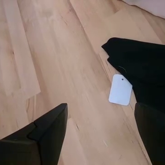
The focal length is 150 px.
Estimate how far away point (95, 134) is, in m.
0.258
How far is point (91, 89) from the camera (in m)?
0.282
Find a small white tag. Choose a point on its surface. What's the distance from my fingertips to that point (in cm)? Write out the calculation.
Where the fingertips would meet: at (104, 109), depth ≈ 10.9 cm
Small white tag: at (120, 89), depth ≈ 26.2 cm
Ahead = object depth − fingertip depth = 26.2 − 10.9 = 15.3 cm
Right of the fingertips ≈ 4.4 cm
Down from the fingertips ≈ -0.9 cm
Total distance = √(ahead² + right² + down²) = √(15.3² + 4.4² + (-0.9)²) = 15.9 cm
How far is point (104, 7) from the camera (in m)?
0.321
